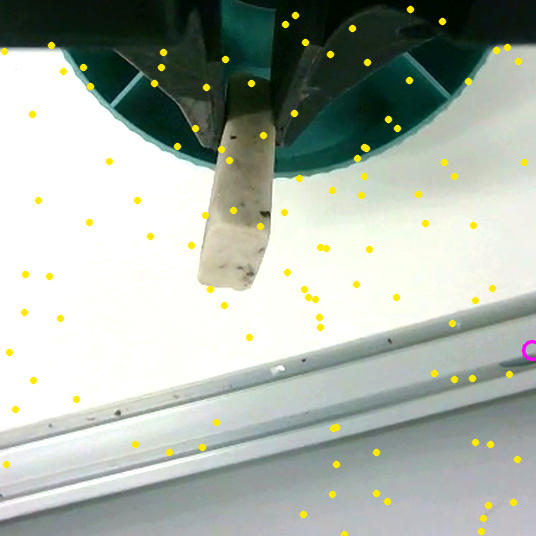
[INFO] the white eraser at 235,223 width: 0.5 inches
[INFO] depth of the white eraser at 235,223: 4.0 inches
